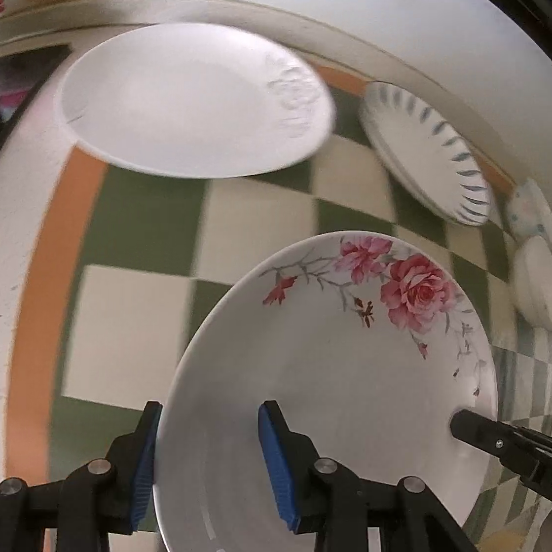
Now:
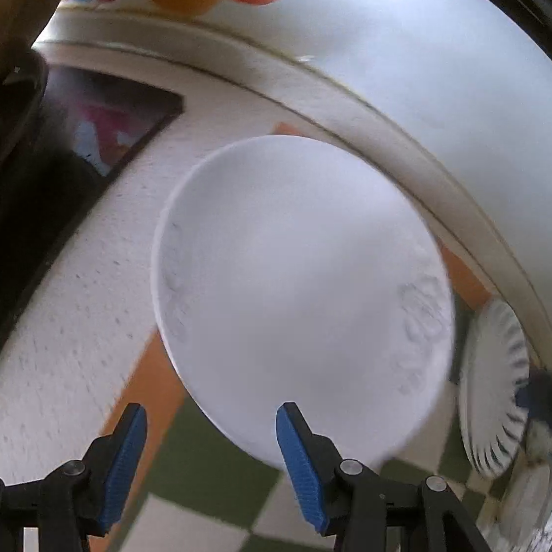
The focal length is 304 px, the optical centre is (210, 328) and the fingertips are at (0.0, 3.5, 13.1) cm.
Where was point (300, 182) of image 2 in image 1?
[161, 49]
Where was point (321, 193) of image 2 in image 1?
[178, 49]
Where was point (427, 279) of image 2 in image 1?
[288, 71]
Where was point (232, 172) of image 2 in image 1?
[105, 57]
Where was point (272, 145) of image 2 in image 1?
[132, 35]
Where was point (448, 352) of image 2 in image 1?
[328, 109]
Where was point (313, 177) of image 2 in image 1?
[168, 43]
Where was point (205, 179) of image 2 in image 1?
[86, 70]
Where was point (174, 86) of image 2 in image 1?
[61, 41]
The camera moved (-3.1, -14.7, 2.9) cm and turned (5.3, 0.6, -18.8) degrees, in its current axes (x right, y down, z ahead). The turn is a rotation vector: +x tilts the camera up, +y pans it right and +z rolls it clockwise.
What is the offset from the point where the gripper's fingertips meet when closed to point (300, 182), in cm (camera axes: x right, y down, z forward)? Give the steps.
Match in image 1: (161, 49)
Lens distortion: too large to triangulate
Depth: about 18.7 cm
Right of the camera: about 6.3 cm
Down from the camera: about -10.1 cm
Offset = (right, down, depth) - fingertips = (6.3, -10.1, 18.7) - (0.0, 3.5, 13.1) = (6.3, -13.6, 5.6) cm
If I closed now, would that point be between the fingertips? no
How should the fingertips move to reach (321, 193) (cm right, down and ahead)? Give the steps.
Match in image 1: (178, 49)
Lens distortion: too large to triangulate
Depth: about 19.1 cm
Right of the camera: about 8.0 cm
Down from the camera: about -9.6 cm
Offset = (right, down, depth) - fingertips = (8.0, -9.6, 19.1) - (0.0, 3.5, 13.1) = (8.0, -13.1, 6.0) cm
If I closed now, would that point be between the fingertips? no
